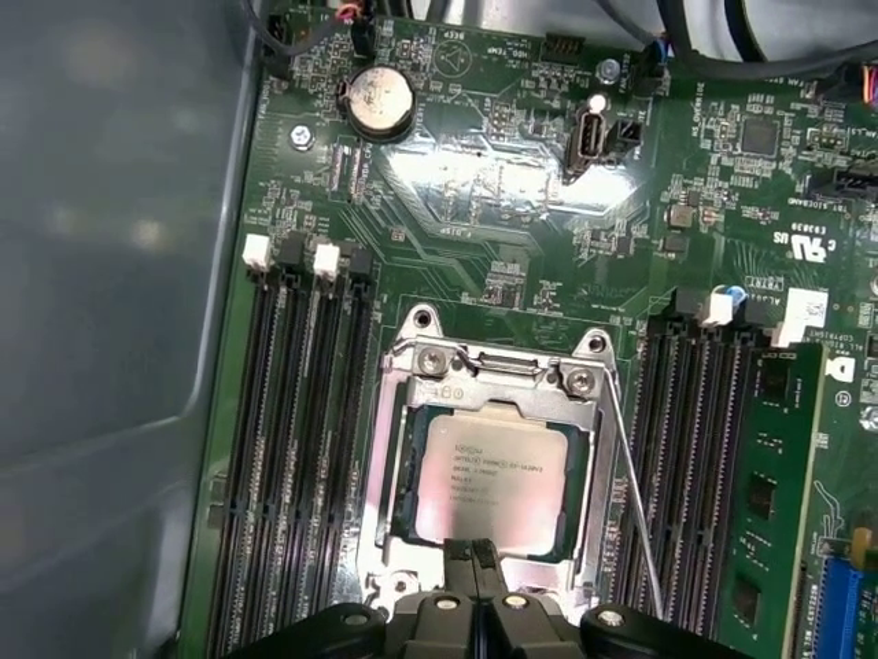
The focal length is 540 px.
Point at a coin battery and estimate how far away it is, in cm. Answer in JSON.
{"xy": [377, 100], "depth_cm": 16.8}
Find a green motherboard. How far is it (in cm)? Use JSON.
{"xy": [467, 205], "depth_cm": 17.4}
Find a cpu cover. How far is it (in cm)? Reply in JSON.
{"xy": [521, 391], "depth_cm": 16.5}
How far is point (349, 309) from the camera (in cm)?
17.0
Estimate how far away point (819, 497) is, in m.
0.173
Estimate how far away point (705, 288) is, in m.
0.174
